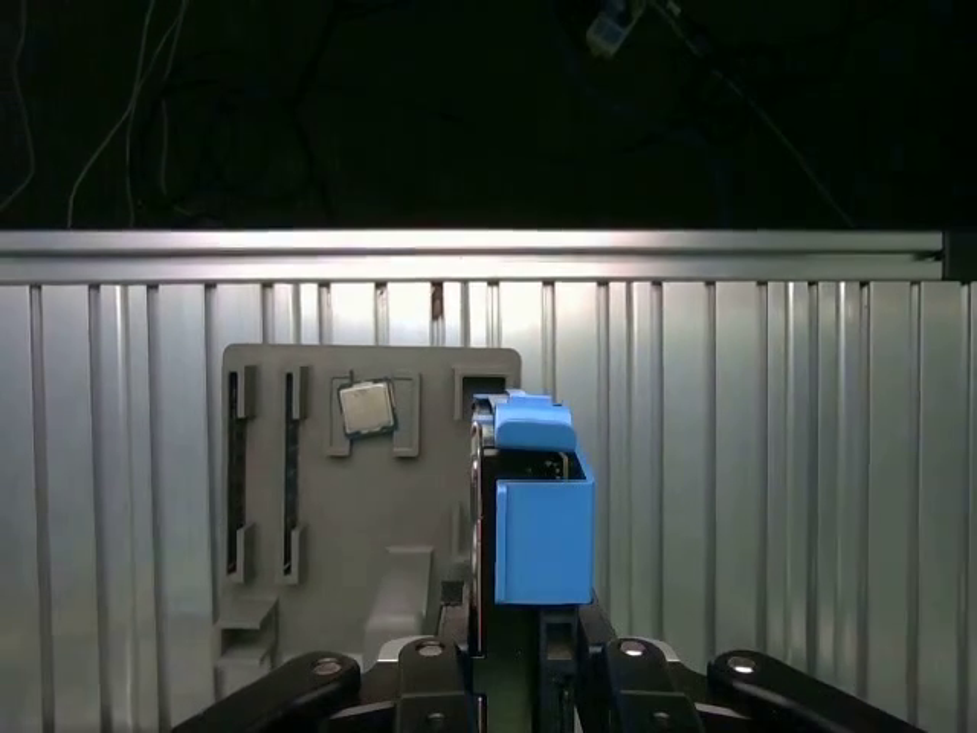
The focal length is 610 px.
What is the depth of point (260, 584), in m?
0.42
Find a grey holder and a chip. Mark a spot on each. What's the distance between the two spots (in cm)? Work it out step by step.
Grey holder: at (344, 521), depth ~ 42.5 cm
Chip: at (364, 406), depth ~ 41.1 cm
Offset in the image plane ~ 8.3 cm
Depth offset = 42.5 - 41.1 = 1.4 cm
Straight-line distance = sqrt(offset in the image plane**2 + depth offset**2) = sqrt(8.3**2 + 1.4**2) = 8.4 cm
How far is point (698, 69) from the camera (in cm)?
124.5
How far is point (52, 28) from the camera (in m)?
1.20
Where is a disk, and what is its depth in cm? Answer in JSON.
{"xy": [542, 521], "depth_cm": 11.6}
